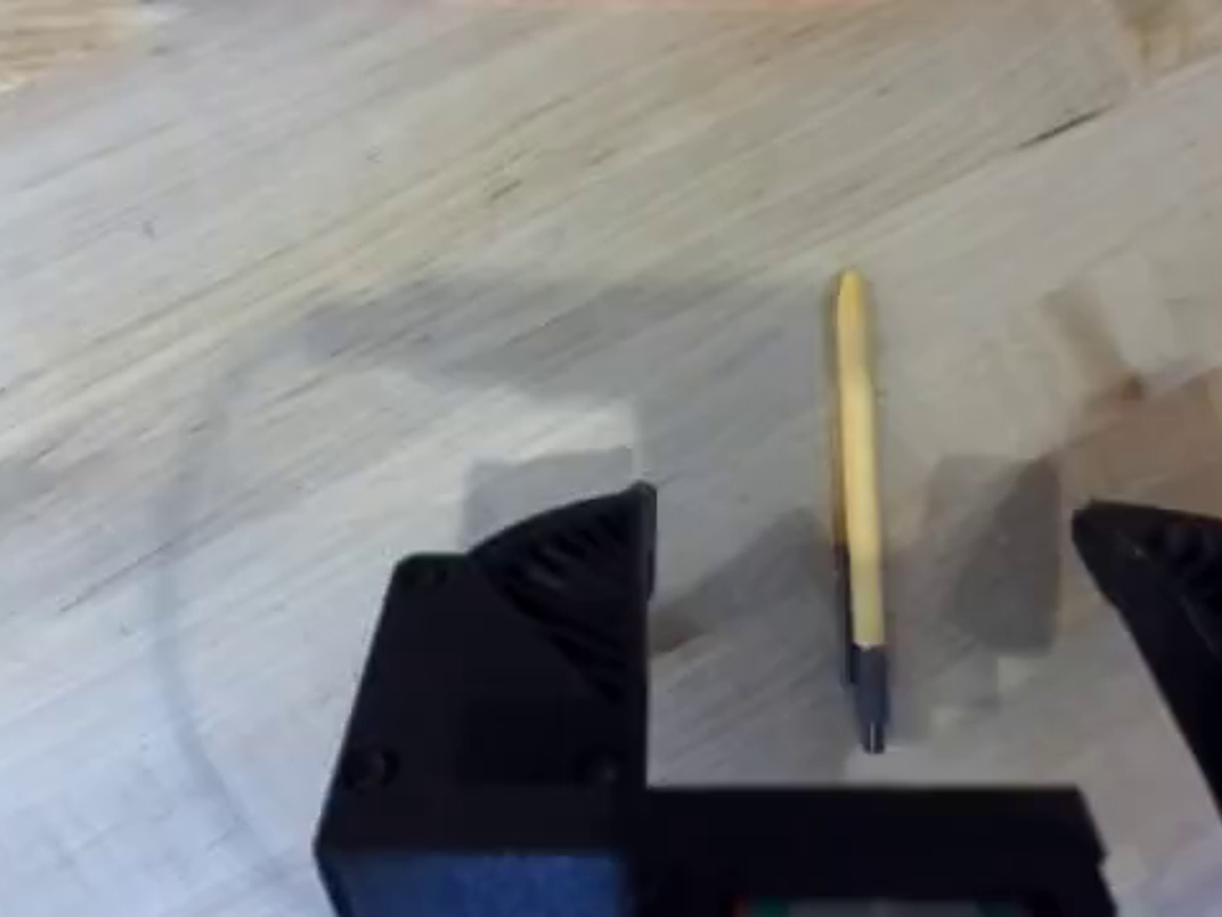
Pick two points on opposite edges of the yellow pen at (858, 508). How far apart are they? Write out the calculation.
Actual size ≈ 14.6 cm
Edges: (850, 271), (867, 749)
Apparent size = √((867 − 850)² + (749 − 271)²) = 478 px
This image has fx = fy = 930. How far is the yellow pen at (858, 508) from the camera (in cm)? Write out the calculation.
Depth = focal length × actual size / apparent size = 930 × 14.6 / 478 = 28.4 cm
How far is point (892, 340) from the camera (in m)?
0.29
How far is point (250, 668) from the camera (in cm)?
27.0
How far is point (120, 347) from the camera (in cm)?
26.4
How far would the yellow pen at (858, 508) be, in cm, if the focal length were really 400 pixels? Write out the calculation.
Depth = focal length × actual size / apparent size = 400 × 14.6 / 478 = 12.2 cm
